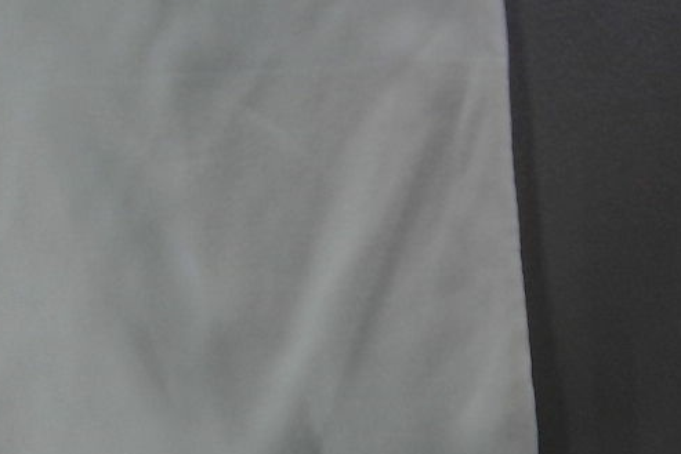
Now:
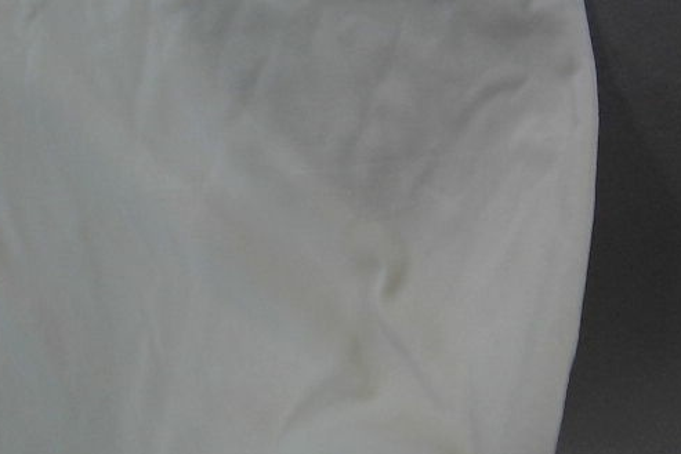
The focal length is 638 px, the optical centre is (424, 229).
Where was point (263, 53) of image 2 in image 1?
out of view
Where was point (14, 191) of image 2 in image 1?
out of view
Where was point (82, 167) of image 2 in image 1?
out of view
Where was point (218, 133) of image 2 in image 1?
out of view
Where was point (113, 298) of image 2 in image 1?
out of view
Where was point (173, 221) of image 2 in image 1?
out of view
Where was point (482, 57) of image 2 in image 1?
out of view
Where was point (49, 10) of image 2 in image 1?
out of view
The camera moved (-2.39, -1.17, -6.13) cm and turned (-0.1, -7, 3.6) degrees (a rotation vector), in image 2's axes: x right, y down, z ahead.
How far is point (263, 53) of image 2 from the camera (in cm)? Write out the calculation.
Same point in image 1: out of view, so can't triangulate
Depth ~ 21.9 cm
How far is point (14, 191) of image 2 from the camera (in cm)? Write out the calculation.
Same point in image 1: out of view, so can't triangulate
Depth ~ 24.6 cm
